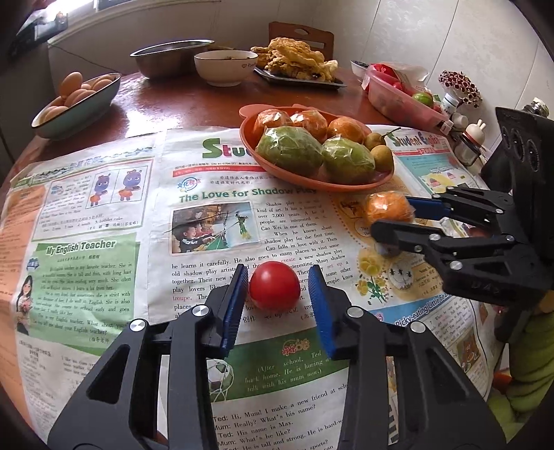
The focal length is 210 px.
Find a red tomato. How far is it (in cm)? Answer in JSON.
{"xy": [274, 290], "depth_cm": 10.4}
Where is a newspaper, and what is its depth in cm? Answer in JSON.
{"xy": [222, 208], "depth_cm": 15.4}
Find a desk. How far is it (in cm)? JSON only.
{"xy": [180, 104], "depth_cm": 25.6}
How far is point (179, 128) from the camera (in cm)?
20.4
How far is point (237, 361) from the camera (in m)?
0.097
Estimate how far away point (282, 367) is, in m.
0.099
